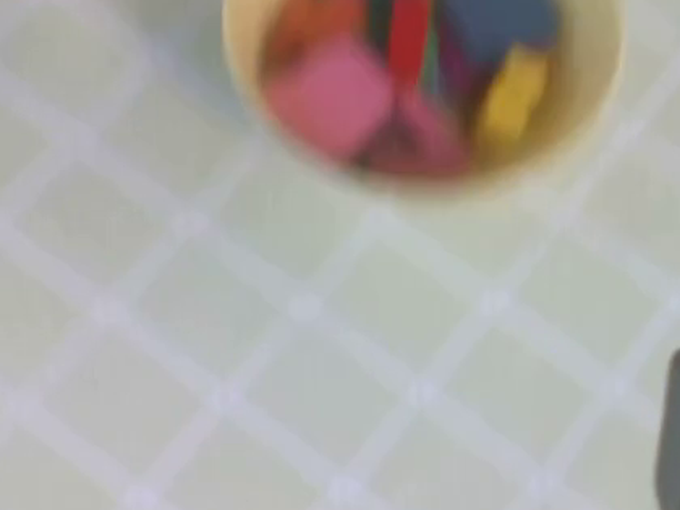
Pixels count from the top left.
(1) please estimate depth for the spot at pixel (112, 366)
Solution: 31.4 cm.
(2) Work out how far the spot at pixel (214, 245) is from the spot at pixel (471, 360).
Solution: 9.3 cm.
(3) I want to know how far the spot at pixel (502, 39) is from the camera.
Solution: 31.2 cm.
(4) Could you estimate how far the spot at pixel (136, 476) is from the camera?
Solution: 30.7 cm.
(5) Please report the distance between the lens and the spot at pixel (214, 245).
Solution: 32.3 cm.
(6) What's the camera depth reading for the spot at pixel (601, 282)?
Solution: 32.7 cm.
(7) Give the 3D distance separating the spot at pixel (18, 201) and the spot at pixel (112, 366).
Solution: 6.3 cm.
